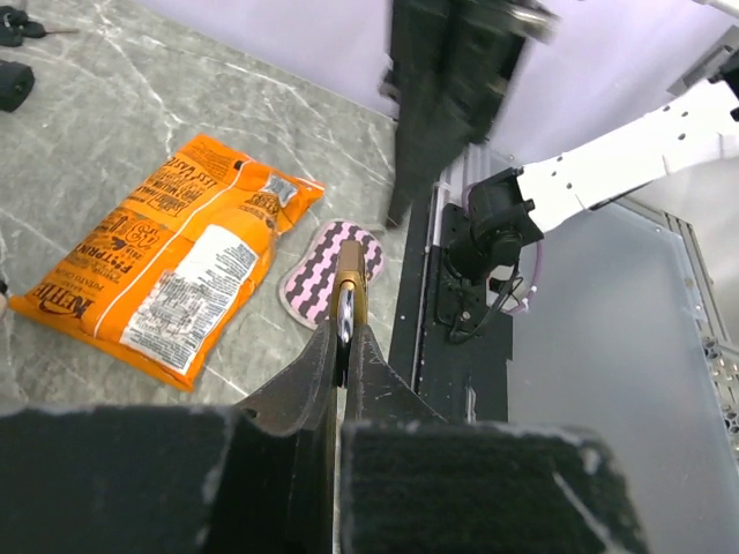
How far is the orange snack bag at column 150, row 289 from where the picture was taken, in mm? 411mm
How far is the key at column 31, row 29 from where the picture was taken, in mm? 535mm
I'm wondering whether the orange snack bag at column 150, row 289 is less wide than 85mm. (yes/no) no
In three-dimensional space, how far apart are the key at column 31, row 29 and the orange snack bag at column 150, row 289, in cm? 38.9cm
